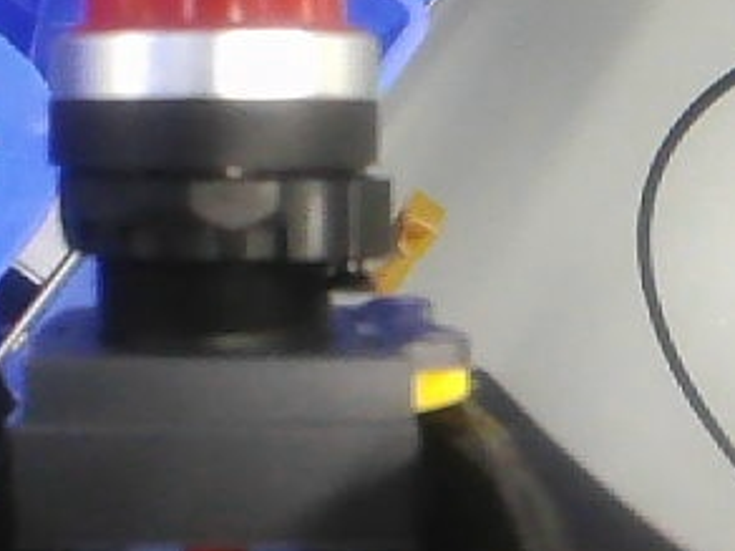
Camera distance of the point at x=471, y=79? 140.3 cm from the camera.
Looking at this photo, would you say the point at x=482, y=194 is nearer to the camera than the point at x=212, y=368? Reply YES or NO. NO
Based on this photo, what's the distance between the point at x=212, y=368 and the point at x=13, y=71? Just about 15.6 cm.
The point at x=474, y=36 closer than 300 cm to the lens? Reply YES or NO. YES
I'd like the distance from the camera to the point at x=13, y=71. 23.6 cm from the camera.
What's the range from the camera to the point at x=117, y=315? That's 10.4 cm.
